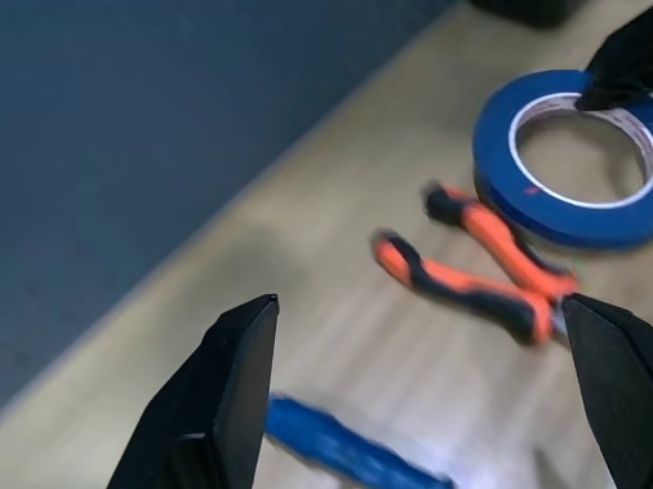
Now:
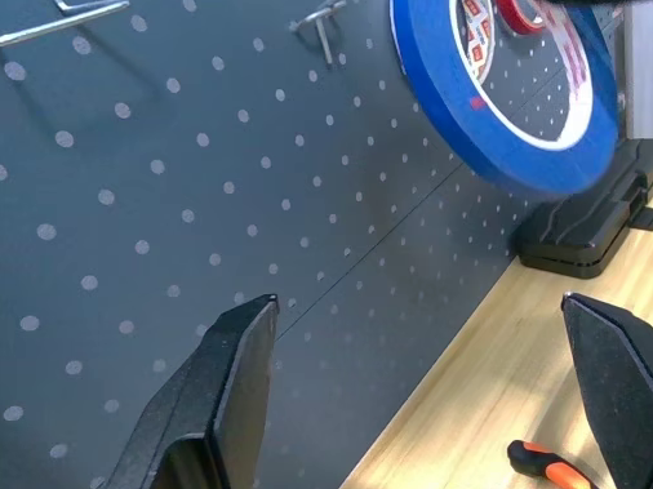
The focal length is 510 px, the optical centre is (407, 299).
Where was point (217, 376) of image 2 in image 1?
on the gripper
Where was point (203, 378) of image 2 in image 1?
on the gripper
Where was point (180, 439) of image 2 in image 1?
on the gripper
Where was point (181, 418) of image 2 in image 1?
on the gripper
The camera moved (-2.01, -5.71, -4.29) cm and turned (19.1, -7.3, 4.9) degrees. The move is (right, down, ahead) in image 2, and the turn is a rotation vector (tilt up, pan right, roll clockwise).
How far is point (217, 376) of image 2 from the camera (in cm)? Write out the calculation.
Match in image 1: it moves with the camera, so can't triangulate
Depth by eye ~ 8.9 cm
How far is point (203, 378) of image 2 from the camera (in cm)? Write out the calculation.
Match in image 1: it moves with the camera, so can't triangulate
Depth by eye ~ 8.9 cm
